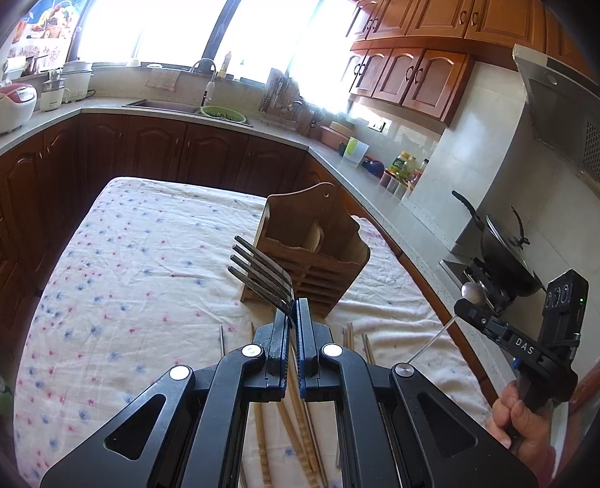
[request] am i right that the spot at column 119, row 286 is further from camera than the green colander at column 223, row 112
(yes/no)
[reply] No.
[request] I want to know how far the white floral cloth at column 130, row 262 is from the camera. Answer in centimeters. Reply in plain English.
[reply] The distance between the lens and the white floral cloth at column 130, row 262 is 28.5 centimeters.
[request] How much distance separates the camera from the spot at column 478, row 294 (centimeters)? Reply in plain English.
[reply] The distance between the lens and the spot at column 478, row 294 is 19.7 centimeters.
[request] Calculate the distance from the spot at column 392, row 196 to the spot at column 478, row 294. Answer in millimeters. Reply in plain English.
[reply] From the spot at column 392, row 196 to the spot at column 478, row 294 it is 985 millimeters.
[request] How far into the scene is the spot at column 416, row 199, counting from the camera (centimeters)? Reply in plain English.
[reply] The depth of the spot at column 416, row 199 is 98.6 centimeters.
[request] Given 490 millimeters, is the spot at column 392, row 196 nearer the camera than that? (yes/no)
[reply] No.
